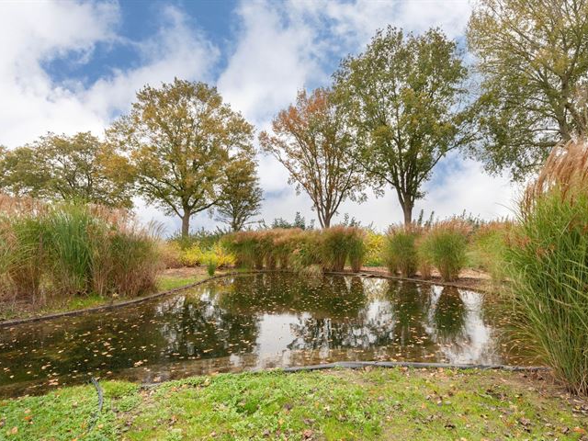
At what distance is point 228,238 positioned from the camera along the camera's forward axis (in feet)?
47.8

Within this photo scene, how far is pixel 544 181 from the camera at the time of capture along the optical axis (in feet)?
9.97

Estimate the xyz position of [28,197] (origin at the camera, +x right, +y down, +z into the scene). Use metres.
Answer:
(-5.88, -0.50, 7.53)

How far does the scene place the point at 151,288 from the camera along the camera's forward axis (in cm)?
855

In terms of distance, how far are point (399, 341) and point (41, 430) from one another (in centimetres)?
405

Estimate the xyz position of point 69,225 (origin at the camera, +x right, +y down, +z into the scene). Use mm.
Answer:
(-4623, 100, 7008)

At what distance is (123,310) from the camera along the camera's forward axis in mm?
6972

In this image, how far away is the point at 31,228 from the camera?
6850 millimetres

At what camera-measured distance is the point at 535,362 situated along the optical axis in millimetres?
3853

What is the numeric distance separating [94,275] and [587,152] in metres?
8.36

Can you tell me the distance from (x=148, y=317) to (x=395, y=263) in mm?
7724

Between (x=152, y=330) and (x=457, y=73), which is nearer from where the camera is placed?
(x=152, y=330)

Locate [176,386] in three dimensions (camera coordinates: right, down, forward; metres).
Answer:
(-1.10, 1.55, 3.19)

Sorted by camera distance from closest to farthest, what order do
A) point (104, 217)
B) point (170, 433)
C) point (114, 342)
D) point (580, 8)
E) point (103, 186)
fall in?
point (170, 433), point (114, 342), point (104, 217), point (580, 8), point (103, 186)

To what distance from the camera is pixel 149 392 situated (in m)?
3.10

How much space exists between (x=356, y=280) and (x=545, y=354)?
7.77 metres

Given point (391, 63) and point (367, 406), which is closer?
point (367, 406)

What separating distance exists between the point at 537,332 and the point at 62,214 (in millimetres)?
8209

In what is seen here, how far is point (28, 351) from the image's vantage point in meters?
4.61

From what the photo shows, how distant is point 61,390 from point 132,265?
483cm

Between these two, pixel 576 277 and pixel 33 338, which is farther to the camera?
pixel 33 338

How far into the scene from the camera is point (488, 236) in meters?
8.63

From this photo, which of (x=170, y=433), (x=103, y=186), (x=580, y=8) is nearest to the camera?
(x=170, y=433)
